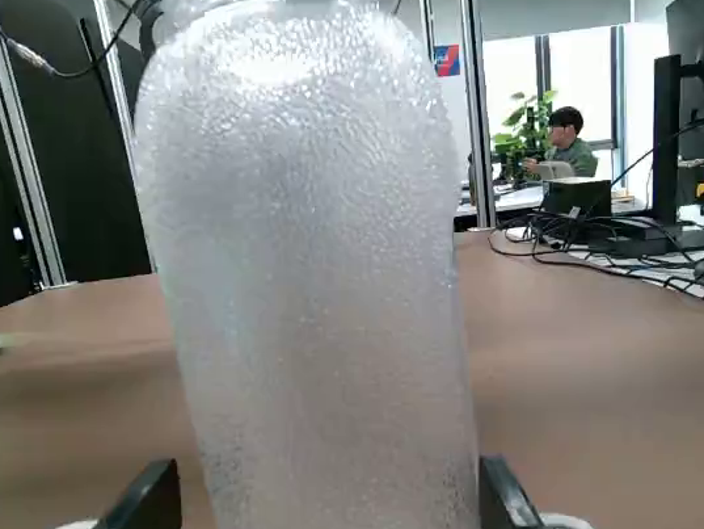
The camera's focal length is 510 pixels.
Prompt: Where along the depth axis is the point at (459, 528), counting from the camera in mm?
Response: 136

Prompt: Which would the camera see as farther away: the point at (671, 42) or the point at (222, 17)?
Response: point at (671, 42)

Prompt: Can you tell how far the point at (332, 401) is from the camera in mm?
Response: 123

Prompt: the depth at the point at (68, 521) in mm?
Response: 314

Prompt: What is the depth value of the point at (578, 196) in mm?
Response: 1009

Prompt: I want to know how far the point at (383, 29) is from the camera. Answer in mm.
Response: 122

